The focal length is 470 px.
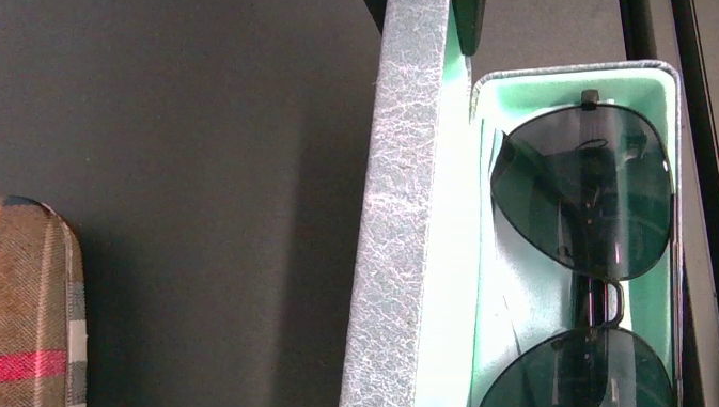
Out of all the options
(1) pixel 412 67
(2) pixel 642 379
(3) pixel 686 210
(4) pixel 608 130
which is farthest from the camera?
(3) pixel 686 210

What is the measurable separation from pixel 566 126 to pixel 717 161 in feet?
0.26

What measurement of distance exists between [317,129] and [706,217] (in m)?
0.16

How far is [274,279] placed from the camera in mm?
191

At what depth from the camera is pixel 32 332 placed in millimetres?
165

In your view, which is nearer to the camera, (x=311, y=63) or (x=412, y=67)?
(x=412, y=67)

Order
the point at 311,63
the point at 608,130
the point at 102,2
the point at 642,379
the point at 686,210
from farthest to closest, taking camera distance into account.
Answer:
the point at 102,2 → the point at 311,63 → the point at 686,210 → the point at 608,130 → the point at 642,379

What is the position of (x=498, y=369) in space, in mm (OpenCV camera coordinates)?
(46, 54, 150)

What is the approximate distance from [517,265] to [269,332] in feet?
0.32

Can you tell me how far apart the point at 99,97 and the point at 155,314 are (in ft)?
0.37

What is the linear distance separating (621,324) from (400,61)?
0.10 meters

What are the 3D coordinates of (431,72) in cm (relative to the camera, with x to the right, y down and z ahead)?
(1.6, -3.0, 10.8)

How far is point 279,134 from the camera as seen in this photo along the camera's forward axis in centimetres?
21.1

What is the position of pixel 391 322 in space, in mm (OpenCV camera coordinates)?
(7, 25, 98)

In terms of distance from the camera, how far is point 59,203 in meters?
0.21

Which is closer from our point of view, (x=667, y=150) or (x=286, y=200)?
(x=667, y=150)

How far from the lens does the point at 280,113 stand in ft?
0.70

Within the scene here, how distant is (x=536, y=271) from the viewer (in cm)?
15.5

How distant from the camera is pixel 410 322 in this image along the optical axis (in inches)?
3.80

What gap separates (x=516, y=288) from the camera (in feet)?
0.51

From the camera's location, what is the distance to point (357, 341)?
0.322ft

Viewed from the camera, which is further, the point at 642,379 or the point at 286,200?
the point at 286,200

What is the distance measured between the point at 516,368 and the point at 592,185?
0.06 metres
